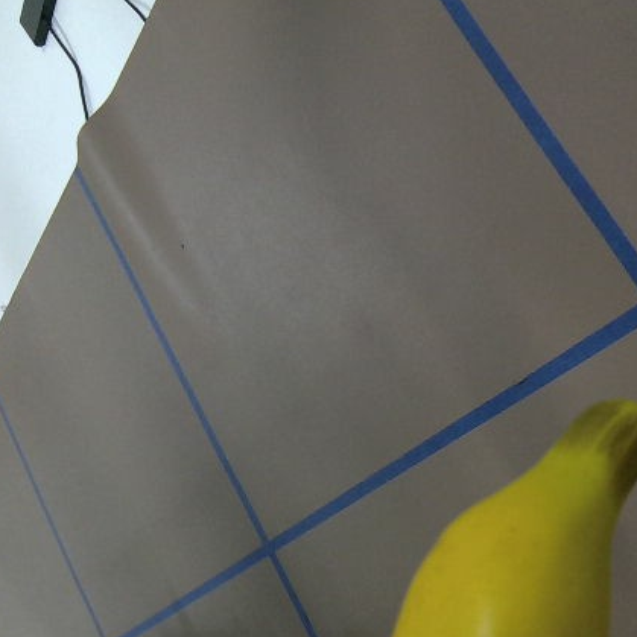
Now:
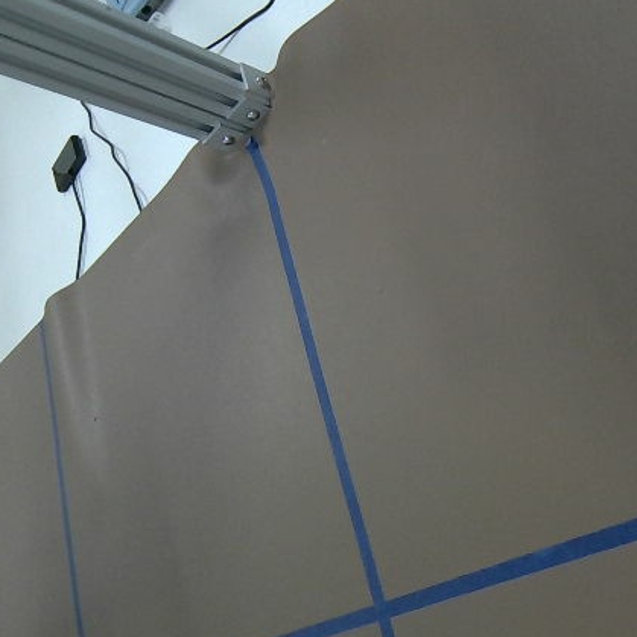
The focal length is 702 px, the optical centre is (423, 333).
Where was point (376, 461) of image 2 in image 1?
[607, 121]
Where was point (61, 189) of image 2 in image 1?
[38, 42]
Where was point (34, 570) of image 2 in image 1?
[155, 441]
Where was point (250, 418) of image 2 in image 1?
[398, 152]
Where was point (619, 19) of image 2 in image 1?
out of view
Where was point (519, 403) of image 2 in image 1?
out of view
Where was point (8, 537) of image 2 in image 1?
[112, 419]
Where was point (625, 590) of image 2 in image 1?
out of view
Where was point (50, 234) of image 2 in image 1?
[42, 101]
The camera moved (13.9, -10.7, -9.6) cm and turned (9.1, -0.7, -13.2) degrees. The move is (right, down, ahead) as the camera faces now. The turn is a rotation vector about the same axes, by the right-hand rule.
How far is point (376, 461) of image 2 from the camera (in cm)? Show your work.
Match in image 1: (607, 121)
Lens distortion: small
With the camera's turn undone = (607, 121) rotated by (-9.1, 0.7, 13.2) degrees = (641, 283)
Shift in x = 641 - 376 = 265 px
Pixels from centre = 641 - 423 = 218 px
Depth = (focal length * move right - pixels from centre * move ahead) / shift = (702 * 13.9 - 218 * (-9.6)) / 265 = (9757.8 - (-2092.8)) / 265 = 11850.6 / 265 = 44.7 cm
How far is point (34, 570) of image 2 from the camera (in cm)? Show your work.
Match in image 1: (155, 441)
Lens distortion: small
With the camera's turn undone = (155, 441) rotated by (-9.1, 0.7, 13.2) degrees = (126, 491)
Shift in x = 126 - 34 = 92 px
Pixels from centre = 126 - 423 = -297 px
Depth = (focal length * move right - pixels from centre * move ahead) / shift = (702 * 13.9 - (-297) * (-9.6)) / 92 = (9757.8 - 2851.2) / 92 = 6906.6 / 92 = 75.1 cm
